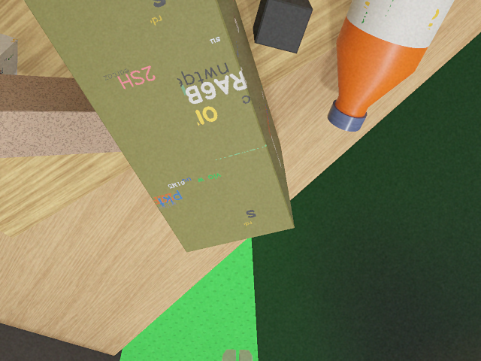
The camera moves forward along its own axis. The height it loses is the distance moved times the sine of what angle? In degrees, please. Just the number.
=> 49
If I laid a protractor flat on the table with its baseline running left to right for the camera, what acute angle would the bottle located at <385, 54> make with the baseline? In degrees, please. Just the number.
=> 77
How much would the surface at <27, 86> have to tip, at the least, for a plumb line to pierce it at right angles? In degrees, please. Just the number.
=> 90
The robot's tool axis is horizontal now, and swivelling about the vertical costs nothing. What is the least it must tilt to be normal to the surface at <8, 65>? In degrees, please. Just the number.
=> 0
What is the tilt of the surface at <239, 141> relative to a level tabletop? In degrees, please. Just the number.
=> 0
